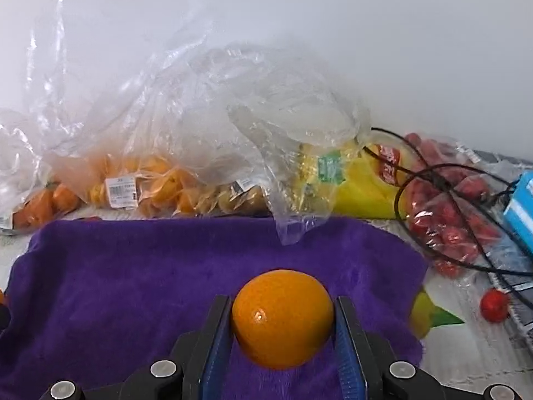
- is the larger orange at (283,312) over 15 millimeters wide
- yes
- Which one's further back, the larger orange at (283,312) or the small red fruit at (495,302)?
- the small red fruit
